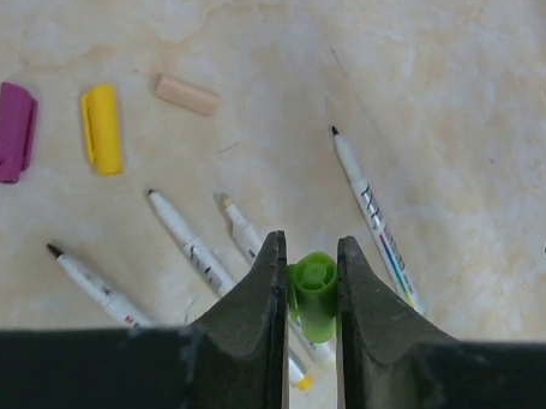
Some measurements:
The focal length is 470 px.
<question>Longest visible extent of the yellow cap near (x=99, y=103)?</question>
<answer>roughly 1.6 inches</answer>
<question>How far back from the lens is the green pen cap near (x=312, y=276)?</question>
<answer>roughly 5.0 inches</answer>
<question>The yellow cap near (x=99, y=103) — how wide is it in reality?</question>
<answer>roughly 0.6 inches</answer>
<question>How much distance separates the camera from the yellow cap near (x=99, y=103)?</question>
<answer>roughly 8.4 inches</answer>
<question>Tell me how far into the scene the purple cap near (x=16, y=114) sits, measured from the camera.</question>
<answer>roughly 7.7 inches</answer>
